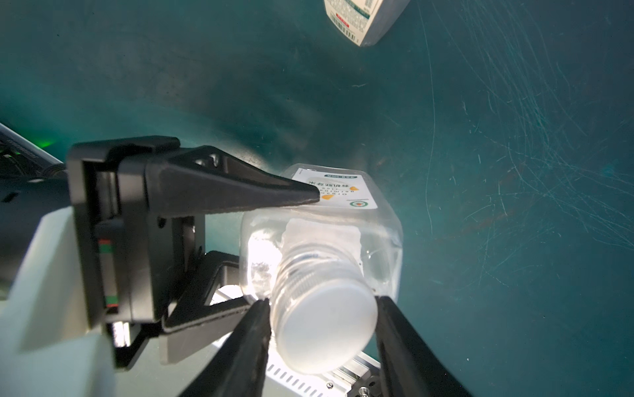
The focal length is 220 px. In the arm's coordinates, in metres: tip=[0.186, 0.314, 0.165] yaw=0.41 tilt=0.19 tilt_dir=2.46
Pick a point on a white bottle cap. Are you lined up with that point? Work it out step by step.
White bottle cap: pixel (322, 303)
Where the gripper would land: (318, 312)
Gap right in the picture ≈ 0.003 m
Gap up in the picture ≈ 0.016 m
Picture right, in the arm's axes = (cos(yaw), sin(yaw)) = (cos(0.41), sin(0.41)) = (0.917, 0.399)
Picture up, in the arm's axes = (-sin(yaw), cos(yaw)) = (-0.399, 0.917)
Move = gap right · picture right + gap up · picture up = 0.003 · (0.917, 0.399) + 0.016 · (-0.399, 0.917) = (-0.004, 0.016) m
New position = tip + move = (0.186, 0.314) + (-0.004, 0.016) = (0.182, 0.330) m
Length of the move = √((-0.004)² + 0.016²) = 0.016 m
Lined up (within 0.02 m)? 0.016 < 0.02, so yes
